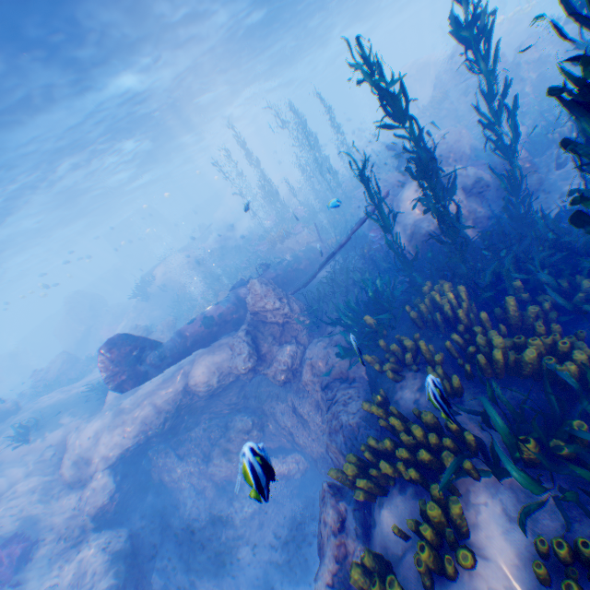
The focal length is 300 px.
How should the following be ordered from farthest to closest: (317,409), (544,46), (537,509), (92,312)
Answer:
(92,312), (544,46), (317,409), (537,509)

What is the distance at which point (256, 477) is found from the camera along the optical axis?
2.78m

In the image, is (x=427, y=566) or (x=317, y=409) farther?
(x=317, y=409)

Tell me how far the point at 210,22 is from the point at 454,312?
65.0ft

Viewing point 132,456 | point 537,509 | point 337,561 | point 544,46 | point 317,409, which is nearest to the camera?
point 537,509

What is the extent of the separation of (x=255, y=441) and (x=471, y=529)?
9.08 m

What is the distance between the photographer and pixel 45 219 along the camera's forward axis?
29.2 meters

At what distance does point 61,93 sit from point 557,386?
2032 centimetres

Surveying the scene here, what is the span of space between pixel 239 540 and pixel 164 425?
17.4ft

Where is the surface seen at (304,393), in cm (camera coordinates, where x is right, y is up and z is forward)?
(32, -324, 973)

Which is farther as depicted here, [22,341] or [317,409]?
[22,341]

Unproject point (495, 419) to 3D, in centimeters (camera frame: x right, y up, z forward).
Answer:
(239, -149, 352)

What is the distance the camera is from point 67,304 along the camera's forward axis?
32.1m

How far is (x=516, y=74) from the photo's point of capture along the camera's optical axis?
14148 millimetres

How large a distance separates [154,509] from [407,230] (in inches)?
598

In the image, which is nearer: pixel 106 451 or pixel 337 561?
pixel 337 561

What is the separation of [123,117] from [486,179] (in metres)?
22.0

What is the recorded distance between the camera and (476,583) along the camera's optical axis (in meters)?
3.12

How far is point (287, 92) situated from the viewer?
4794cm

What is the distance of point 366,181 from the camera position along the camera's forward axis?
6.93m

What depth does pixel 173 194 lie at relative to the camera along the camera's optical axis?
3088 inches

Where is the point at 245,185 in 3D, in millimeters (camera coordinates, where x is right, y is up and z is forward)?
(-4174, 9246, 24969)

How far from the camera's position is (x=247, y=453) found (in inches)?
111
